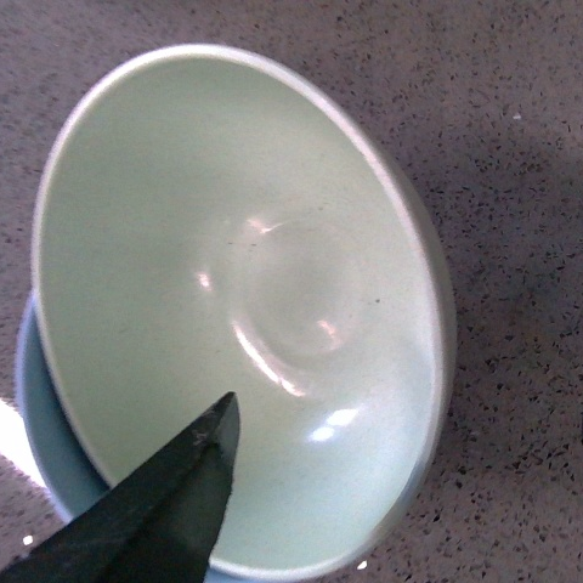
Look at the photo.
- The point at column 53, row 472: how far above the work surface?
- 0.057 m
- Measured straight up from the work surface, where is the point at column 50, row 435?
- 0.055 m
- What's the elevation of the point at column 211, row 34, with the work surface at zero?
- 0.000 m
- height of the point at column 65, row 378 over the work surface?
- 0.054 m
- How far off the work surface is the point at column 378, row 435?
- 0.026 m
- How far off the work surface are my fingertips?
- 0.086 m
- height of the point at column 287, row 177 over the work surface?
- 0.039 m
